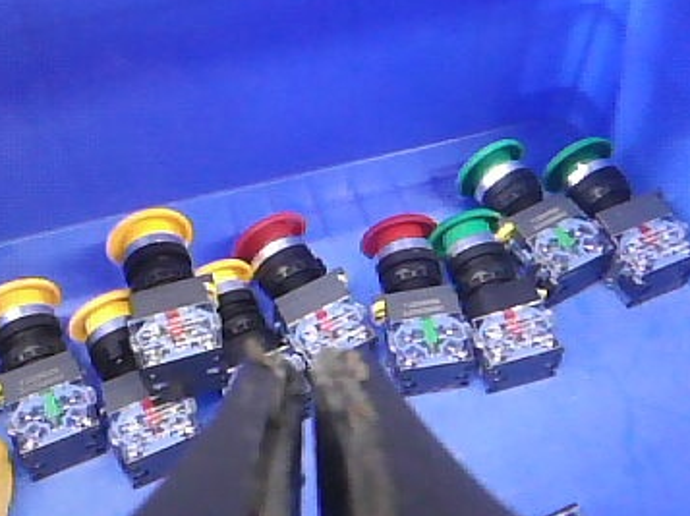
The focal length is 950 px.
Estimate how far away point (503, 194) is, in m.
0.46
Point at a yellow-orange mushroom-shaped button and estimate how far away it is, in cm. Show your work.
Position in the image: (157, 221)
Edge pixels: (106, 245), (187, 220)
Size in pixels = sqrt((187 - 106)**2 + (245 - 220)**2) = 85 px
True size ~ 3.7 cm
Distance from the camera = focal length * true size / size in pixels = 950 * 3.7 / 85 = 41.4 cm
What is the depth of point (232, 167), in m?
0.48
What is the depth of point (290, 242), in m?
0.44
